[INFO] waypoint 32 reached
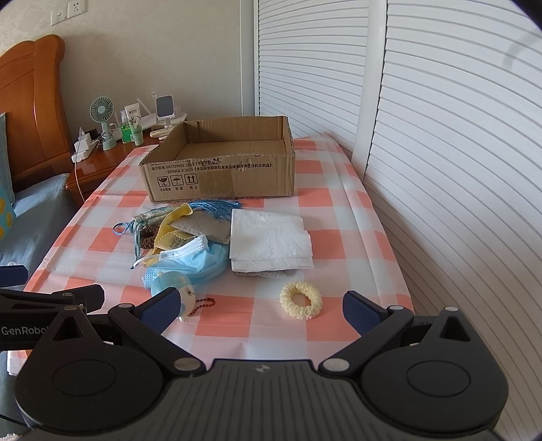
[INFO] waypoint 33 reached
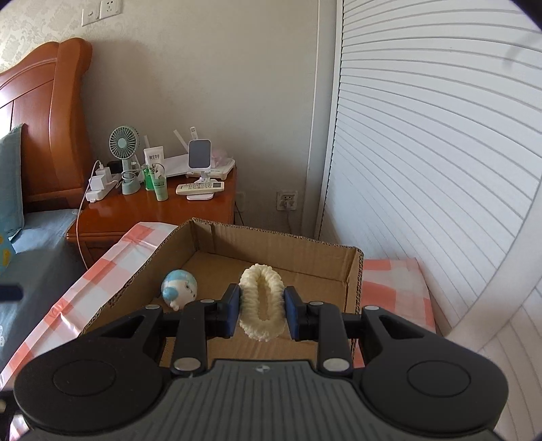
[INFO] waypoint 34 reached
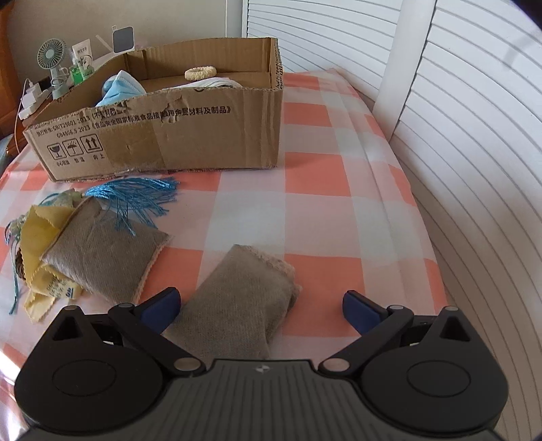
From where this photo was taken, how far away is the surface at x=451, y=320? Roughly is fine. Roughly 7 cm
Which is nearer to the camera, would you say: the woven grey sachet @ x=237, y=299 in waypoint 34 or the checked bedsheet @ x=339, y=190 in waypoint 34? The woven grey sachet
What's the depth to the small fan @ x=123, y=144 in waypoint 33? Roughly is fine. Roughly 65 cm
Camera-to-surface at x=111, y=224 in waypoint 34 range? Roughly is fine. Roughly 16 cm
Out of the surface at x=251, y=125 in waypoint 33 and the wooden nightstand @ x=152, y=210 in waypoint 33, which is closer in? The wooden nightstand @ x=152, y=210 in waypoint 33
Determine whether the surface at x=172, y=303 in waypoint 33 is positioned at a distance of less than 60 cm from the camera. Yep
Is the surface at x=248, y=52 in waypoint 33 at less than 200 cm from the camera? Yep
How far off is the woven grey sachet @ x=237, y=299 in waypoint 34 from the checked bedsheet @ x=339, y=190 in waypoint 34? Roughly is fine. Roughly 13 cm
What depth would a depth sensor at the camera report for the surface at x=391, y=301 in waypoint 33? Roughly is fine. Roughly 33 cm
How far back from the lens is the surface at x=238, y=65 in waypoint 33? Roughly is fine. Roughly 71 cm
